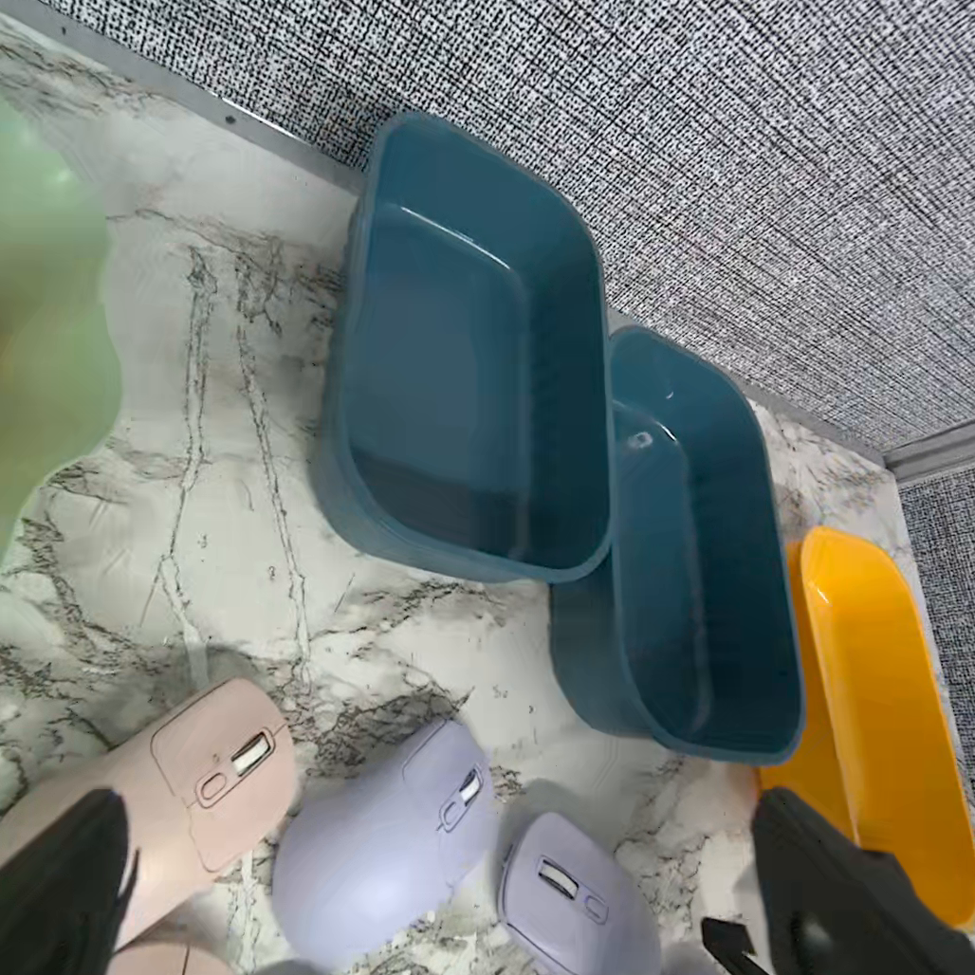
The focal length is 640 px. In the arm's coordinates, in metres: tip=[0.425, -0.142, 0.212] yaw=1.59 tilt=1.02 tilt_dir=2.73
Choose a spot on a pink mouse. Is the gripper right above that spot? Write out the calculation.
Pink mouse: at (202, 773)
Spot straight below the gripper: (164, 787)
Offset right in the picture ≈ 0.013 m
Offset up in the picture ≈ 0.004 m
Picture right, in the arm's axes = (cos(yaw), sin(yaw)) = (cos(1.59), sin(1.59)) = (-0.019, 1.000)
Picture up, in the arm's axes = (-sin(yaw), cos(yaw)) = (-1.000, -0.019)
Move = offset right × picture right + offset up × picture up = 0.013 × (-0.019, 1.000) + 0.004 × (-1.000, -0.019) = (-0.004, 0.013) m
Goal = tip + move = (0.425, -0.142) + (-0.004, 0.013) = (0.421, -0.129) m
Distance to move = √((-0.004)² + 0.013²) = 0.014 m
Lined up (within 0.02 m)? 0.014 < 0.02, so yes
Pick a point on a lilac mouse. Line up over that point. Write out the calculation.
Lilac mouse: at (385, 840)
Spot straight below the gripper: (164, 787)
Offset right in the picture ≈ 0.089 m
Offset up in the picture ≈ -0.020 m
Picture right, in the arm's axes = (cos(yaw), sin(yaw)) = (cos(1.59), sin(1.59)) = (-0.019, 1.000)
Picture up, in the arm's axes = (-sin(yaw), cos(yaw)) = (-1.000, -0.019)
Move = offset right × picture right + offset up × picture up = 0.089 × (-0.019, 1.000) + (-0.020) × (-1.000, -0.019) = (0.018, 0.089) m
Goal = tip + move = (0.425, -0.142) + (0.018, 0.089) = (0.443, -0.053) m
Distance to move = √(0.018² + 0.089²) = 0.091 m
Lined up before moving (within 0.02 m)? 0.091 ≥ 0.02, so no
